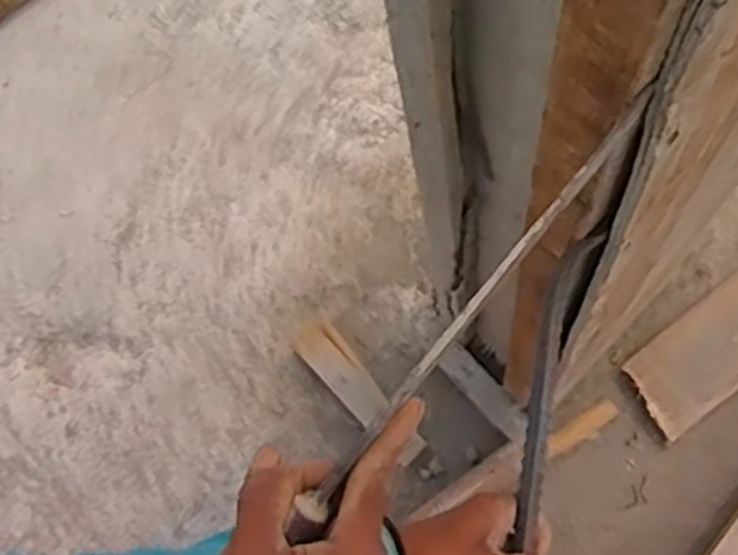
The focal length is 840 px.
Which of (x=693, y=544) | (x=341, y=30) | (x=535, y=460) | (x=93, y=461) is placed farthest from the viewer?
(x=341, y=30)

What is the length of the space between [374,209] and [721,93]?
47.63 inches

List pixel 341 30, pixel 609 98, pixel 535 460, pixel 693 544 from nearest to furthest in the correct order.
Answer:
pixel 609 98 < pixel 535 460 < pixel 693 544 < pixel 341 30

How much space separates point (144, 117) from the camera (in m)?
1.788

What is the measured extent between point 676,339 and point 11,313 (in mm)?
1303

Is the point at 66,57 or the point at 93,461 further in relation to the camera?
the point at 66,57

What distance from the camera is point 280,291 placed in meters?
1.621

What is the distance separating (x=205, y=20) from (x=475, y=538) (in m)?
1.571

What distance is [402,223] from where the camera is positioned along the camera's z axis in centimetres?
166.0

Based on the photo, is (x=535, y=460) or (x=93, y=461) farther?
(x=93, y=461)

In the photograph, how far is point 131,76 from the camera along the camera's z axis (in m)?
1.843

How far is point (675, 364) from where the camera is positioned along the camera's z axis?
57.74 inches

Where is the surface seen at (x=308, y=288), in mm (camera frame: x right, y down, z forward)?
(-117, 21, 1608)

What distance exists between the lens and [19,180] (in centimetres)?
181.0

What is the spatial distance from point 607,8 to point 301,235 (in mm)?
1312

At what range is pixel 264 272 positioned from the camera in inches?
64.48

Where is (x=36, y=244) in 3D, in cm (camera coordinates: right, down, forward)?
(-69.5, -7.0, 175.8)

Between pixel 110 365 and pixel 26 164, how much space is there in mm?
514

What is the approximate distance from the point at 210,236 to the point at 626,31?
1.388 m

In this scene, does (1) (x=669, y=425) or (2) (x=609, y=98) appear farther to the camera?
(1) (x=669, y=425)

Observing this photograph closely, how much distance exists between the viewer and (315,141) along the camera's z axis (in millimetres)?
1703

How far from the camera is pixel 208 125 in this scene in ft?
5.771

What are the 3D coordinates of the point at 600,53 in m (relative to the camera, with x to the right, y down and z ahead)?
(0.111, -0.107, 0.399)
